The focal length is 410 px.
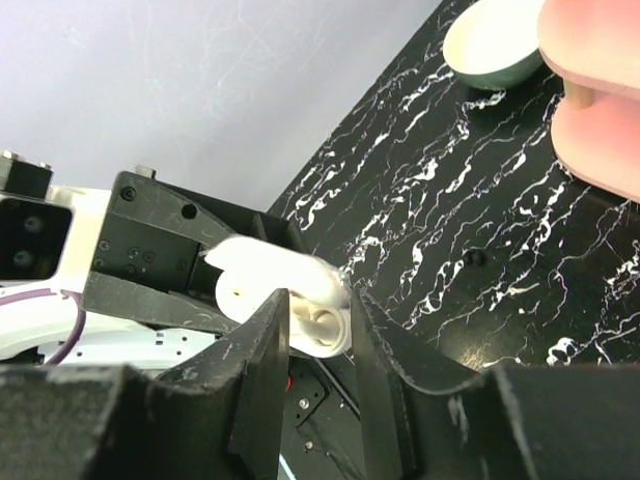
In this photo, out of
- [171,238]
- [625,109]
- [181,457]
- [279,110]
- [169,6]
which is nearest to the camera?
[181,457]

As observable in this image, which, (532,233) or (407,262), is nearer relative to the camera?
(532,233)

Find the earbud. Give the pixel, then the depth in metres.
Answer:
(324, 323), 0.157 metres

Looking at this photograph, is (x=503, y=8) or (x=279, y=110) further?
(x=279, y=110)

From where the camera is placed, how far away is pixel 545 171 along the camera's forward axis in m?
0.53

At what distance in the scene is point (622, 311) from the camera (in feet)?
1.39

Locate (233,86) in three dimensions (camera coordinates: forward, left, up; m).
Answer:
(0.687, 0.145, 0.259)

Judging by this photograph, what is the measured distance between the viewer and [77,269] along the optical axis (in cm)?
21.8

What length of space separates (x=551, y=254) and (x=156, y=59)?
1.999ft

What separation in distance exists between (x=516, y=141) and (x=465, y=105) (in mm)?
115

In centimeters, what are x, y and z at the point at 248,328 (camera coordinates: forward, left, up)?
(10.3, 1.8, -2.2)

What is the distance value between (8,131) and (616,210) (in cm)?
78.6

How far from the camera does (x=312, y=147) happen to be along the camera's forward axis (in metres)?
0.82

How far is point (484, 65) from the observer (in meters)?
0.63

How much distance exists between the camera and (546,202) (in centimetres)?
51.3

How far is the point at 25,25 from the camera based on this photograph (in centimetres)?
50.9

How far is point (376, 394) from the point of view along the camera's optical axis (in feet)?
0.25

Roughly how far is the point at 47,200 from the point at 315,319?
0.524 feet
